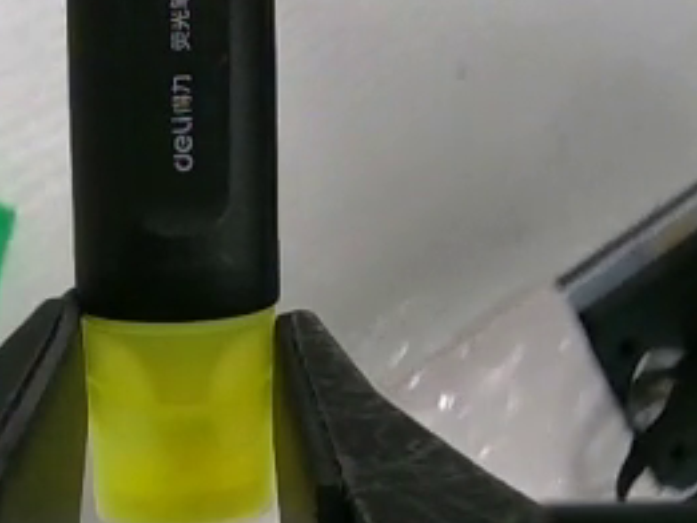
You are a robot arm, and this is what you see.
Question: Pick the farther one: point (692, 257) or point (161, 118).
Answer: Point (692, 257).

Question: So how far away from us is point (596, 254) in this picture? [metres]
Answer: 0.357 m.

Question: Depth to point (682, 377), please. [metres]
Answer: 0.367 m.

